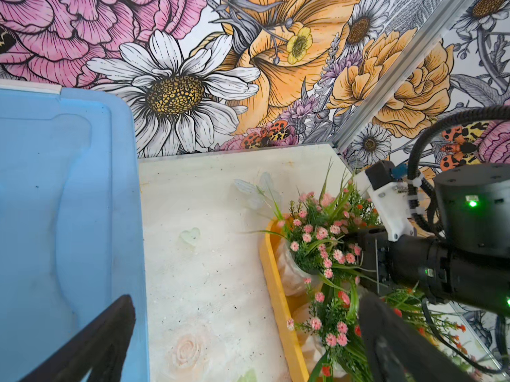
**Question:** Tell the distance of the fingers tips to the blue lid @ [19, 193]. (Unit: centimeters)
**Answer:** 21.6 centimeters

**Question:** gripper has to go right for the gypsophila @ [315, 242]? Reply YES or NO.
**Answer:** YES

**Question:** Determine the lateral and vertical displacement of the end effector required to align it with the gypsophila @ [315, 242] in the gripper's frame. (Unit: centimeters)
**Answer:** right 8.9 centimeters, then down 12.4 centimeters

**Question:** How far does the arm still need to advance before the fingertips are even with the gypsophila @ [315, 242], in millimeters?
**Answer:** 178 millimeters

